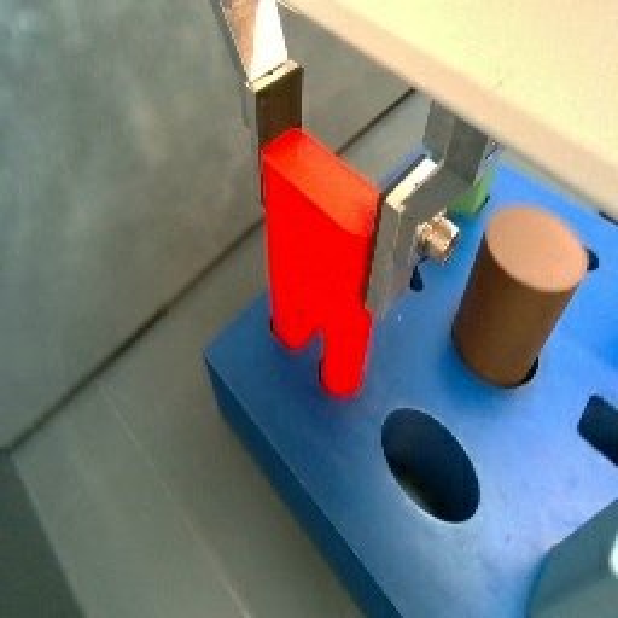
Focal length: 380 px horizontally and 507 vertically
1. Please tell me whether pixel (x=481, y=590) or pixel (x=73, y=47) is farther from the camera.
Pixel (x=73, y=47).
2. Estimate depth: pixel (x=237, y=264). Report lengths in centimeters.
29.9 centimetres.
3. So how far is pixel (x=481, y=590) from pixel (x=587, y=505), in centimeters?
5.6 centimetres.
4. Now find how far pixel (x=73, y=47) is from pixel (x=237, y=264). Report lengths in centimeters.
15.1 centimetres.
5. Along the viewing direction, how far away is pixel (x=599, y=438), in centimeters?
18.8 centimetres.
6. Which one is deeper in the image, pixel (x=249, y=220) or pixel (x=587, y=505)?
Pixel (x=249, y=220).
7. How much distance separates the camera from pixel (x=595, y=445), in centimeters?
19.2 centimetres.
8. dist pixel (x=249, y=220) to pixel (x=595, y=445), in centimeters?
24.9 centimetres.
